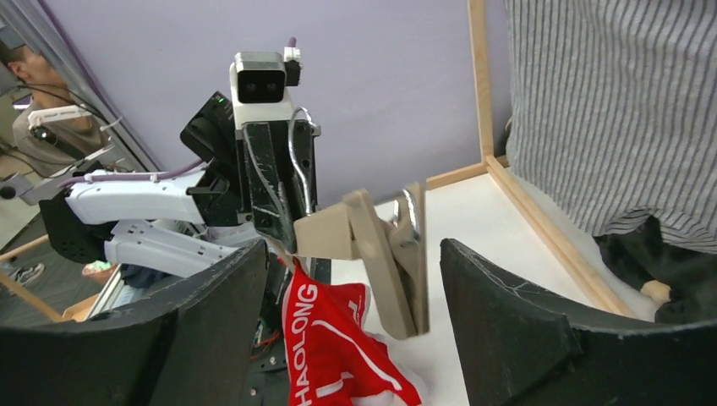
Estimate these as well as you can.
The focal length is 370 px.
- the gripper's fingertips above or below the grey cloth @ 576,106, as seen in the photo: below
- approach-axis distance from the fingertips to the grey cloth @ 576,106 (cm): 19.7
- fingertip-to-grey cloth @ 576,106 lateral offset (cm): right 20.1
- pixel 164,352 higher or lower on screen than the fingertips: lower
